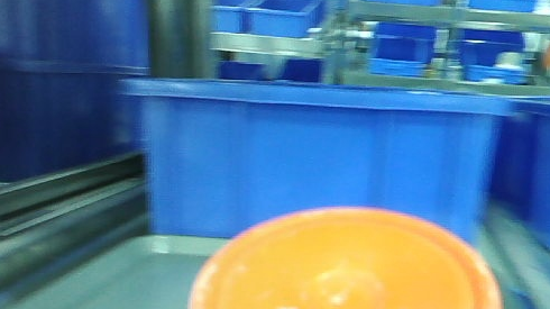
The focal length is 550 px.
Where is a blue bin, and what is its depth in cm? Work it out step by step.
Position in the image: (244, 154)
Opposite edges: (149, 156), (487, 168)
Size in the image = √((487 - 149)² + (168 - 156)²) = 338 px
Real size ≈ 32.3 cm
Depth = focal length × real size / size in the image = 550 × 32.3 / 338 = 52.6 cm
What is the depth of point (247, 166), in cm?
52.4
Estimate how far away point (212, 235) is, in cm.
54.4
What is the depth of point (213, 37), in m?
0.93
